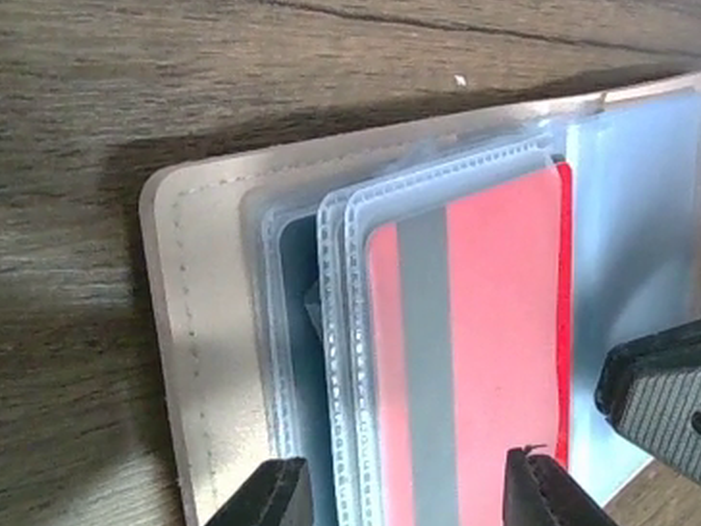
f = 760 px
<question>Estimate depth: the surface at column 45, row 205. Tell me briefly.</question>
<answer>Estimated at 91 mm.</answer>
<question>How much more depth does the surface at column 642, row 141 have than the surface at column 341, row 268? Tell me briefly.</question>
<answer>Around 61 mm deeper.</answer>
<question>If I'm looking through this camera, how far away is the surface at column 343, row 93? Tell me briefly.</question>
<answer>116 mm or so.</answer>
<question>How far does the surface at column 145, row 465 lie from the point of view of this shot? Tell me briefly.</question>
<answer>Approximately 107 mm.</answer>
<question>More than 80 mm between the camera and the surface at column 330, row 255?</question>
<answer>yes</answer>
